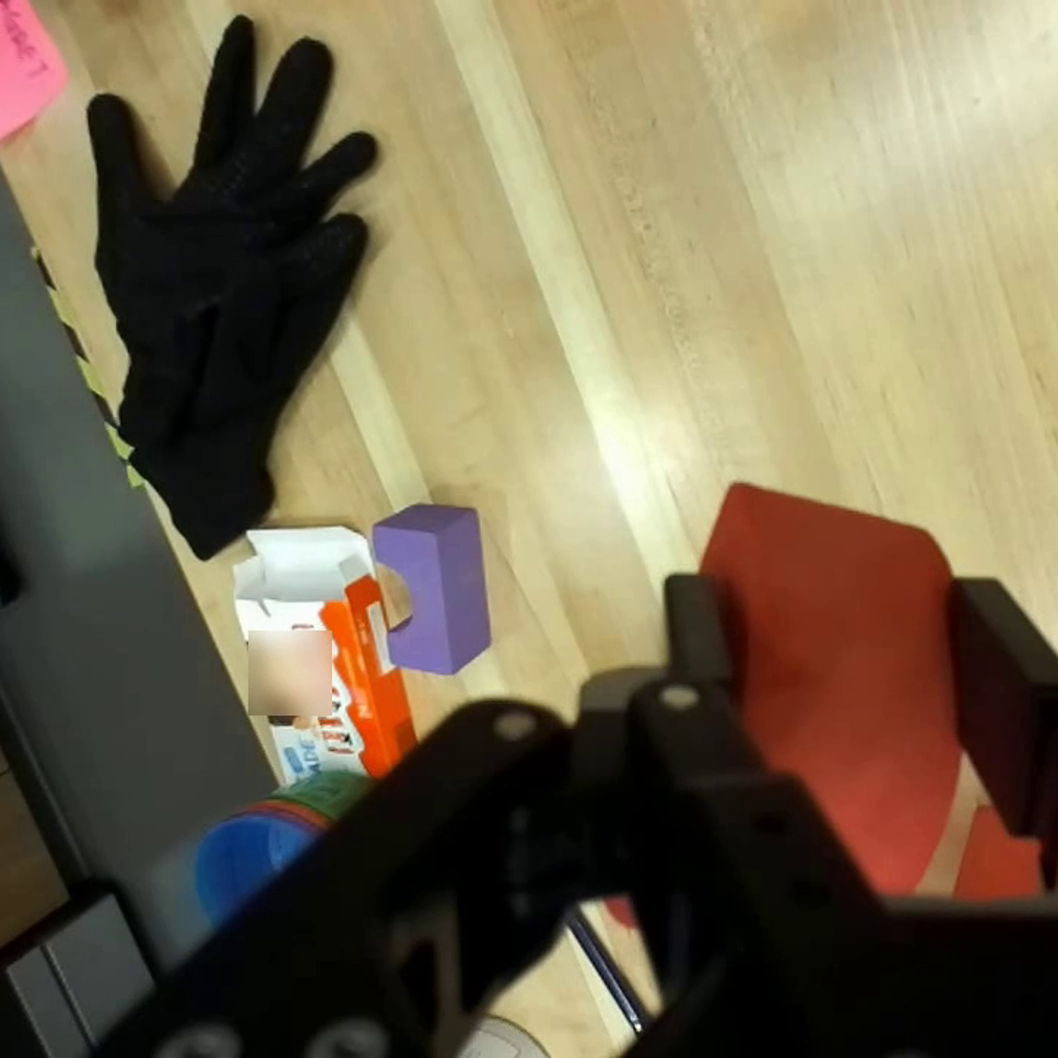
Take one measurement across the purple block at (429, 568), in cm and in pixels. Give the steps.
True size ≈ 8.4 cm
Opposite edges: (422, 504), (442, 673)
Size in pixels = √((442 - 422)² + (673 - 504)²) = 170 px
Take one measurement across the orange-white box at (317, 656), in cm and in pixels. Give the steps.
True size ≈ 13.8 cm
Opposite edges: (290, 529), (342, 768)
Size in pixels = √((342 - 290)² + (768 - 529)²) = 245 px
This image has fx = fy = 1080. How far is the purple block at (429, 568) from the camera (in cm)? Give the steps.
Distance from the camera = focal length · true size / size in pixels = 1080 · 8.4 / 170 = 53.4 cm
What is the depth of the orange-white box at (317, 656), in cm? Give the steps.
Distance from the camera = focal length · true size / size in pixels = 1080 · 13.8 / 245 = 60.8 cm
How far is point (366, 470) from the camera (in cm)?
56.5
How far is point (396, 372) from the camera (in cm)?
53.5
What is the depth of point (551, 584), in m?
0.536
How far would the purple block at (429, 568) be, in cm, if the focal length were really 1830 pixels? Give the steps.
Distance from the camera = focal length · true size / size in pixels = 1830 · 8.4 / 170 = 90.4 cm
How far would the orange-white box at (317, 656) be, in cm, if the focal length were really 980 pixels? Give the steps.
Distance from the camera = focal length · true size / size in pixels = 980 · 13.8 / 245 = 55.2 cm
